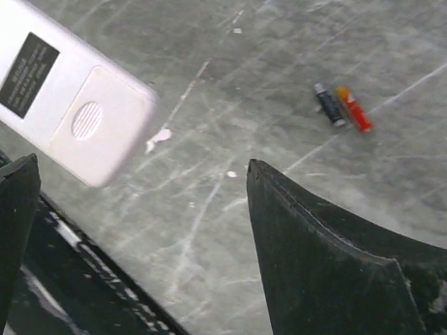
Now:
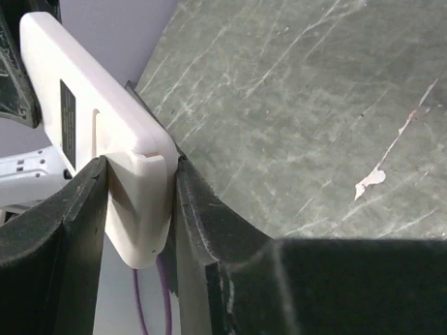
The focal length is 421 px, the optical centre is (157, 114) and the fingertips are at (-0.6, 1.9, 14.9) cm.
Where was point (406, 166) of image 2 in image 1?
[187, 125]
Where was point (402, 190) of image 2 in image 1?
[184, 144]
